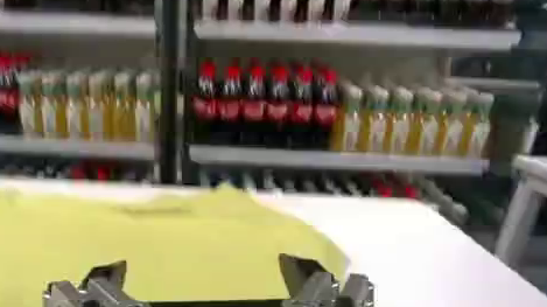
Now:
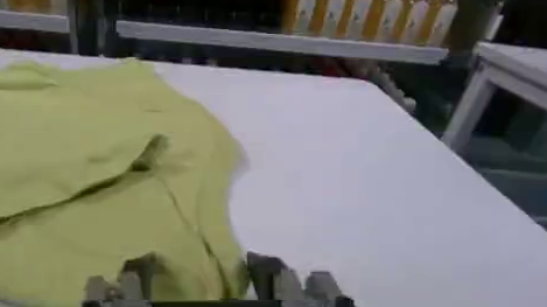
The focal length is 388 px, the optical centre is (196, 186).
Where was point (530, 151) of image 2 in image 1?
out of view
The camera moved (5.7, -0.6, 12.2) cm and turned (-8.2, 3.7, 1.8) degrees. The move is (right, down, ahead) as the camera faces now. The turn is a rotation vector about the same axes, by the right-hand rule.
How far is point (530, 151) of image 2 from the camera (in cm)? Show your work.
In image 1: out of view, so can't triangulate
Depth by eye ≈ 203.1 cm
